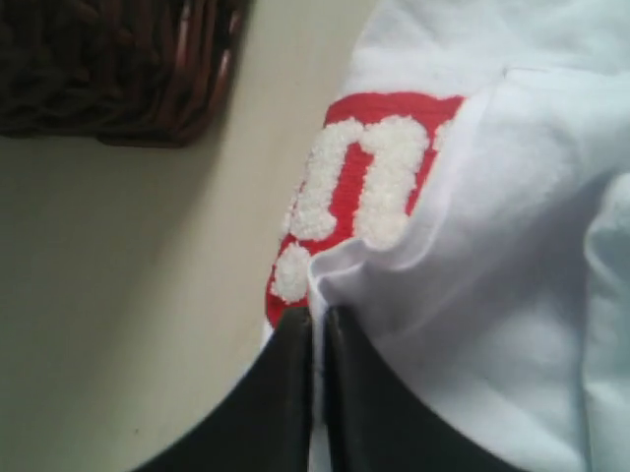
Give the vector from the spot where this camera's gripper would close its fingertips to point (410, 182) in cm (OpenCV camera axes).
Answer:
(2.5, -4.1, 1.3)

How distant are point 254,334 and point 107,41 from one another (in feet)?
0.44

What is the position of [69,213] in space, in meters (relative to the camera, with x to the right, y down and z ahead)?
(-0.142, 0.000, 0.285)

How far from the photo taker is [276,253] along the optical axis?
221 millimetres

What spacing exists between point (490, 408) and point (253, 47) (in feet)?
0.63

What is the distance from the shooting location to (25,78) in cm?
18.5

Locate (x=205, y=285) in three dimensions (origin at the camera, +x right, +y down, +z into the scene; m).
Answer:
(-0.052, 0.035, 0.236)

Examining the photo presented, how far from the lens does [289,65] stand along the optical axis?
23.4 cm

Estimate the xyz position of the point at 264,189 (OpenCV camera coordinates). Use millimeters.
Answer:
(-23, -12, 229)

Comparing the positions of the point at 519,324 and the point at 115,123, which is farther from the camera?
the point at 115,123

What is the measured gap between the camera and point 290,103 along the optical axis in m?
0.23

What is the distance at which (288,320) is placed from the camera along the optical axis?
0.11m

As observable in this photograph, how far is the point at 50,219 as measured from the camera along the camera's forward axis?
0.955 ft

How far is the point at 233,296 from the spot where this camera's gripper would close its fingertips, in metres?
0.12

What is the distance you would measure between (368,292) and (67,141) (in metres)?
0.25

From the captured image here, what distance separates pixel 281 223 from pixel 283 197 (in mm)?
12

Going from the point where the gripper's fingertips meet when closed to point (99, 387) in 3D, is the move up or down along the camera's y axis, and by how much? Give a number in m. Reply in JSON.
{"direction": "down", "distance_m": 0.059}

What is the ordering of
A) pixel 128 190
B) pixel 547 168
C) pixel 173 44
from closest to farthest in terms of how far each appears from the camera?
pixel 547 168 < pixel 173 44 < pixel 128 190

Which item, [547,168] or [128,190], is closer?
[547,168]

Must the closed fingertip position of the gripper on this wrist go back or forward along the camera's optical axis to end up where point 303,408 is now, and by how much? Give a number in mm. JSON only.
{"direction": "back", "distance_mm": 41}

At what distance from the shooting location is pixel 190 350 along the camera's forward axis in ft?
0.77

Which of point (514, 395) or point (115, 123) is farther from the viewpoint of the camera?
point (115, 123)

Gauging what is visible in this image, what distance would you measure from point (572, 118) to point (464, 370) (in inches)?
2.84

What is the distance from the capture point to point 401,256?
4.70 inches

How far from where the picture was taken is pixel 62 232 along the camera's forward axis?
0.28 meters

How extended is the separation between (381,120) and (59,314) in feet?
0.74

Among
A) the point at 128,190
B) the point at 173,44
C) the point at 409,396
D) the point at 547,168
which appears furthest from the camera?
the point at 128,190
